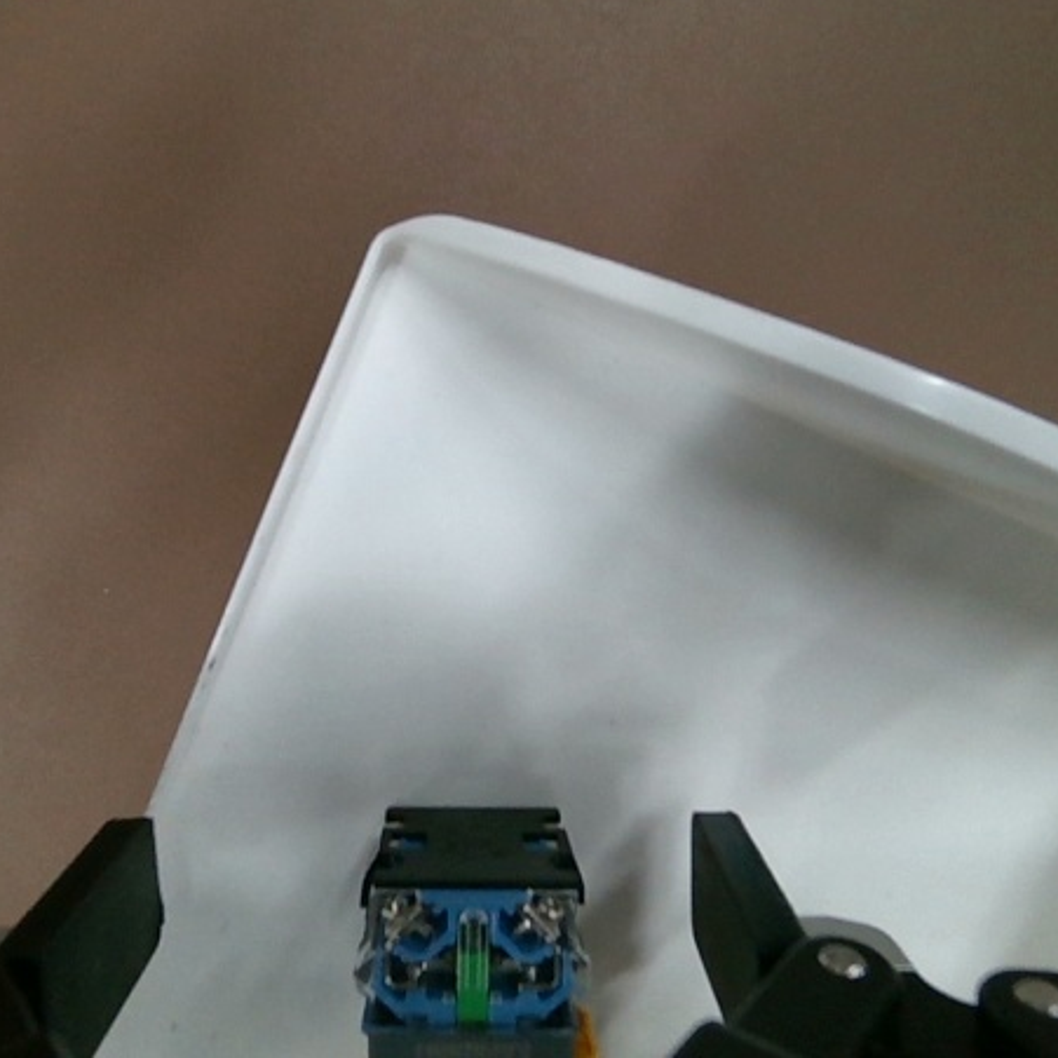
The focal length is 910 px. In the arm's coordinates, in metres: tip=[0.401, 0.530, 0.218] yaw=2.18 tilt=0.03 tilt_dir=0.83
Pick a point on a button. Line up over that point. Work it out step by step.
Button: pixel (472, 930)
Spot straight below the gripper: (424, 829)
Offset right in the picture ≈ 0.008 m
Offset up in the picture ≈ -0.002 m
Picture right, in the arm's axes = (cos(yaw), sin(yaw)) = (cos(2.18), sin(2.18)) = (-0.572, 0.820)
Picture up, in the arm's axes = (-sin(yaw), cos(yaw)) = (-0.820, -0.572)
Move = offset right · picture right + offset up · picture up = 0.008 · (-0.572, 0.820) + (-0.002) · (-0.820, -0.572) = (-0.003, 0.008) m
Target = tip + move = (0.401, 0.530) + (-0.003, 0.008) = (0.398, 0.538) m
Length of the move = √((-0.003)² + 0.008²) = 0.009 m
Lined up before moving (within 0.02 m)? 0.009 < 0.02, so yes
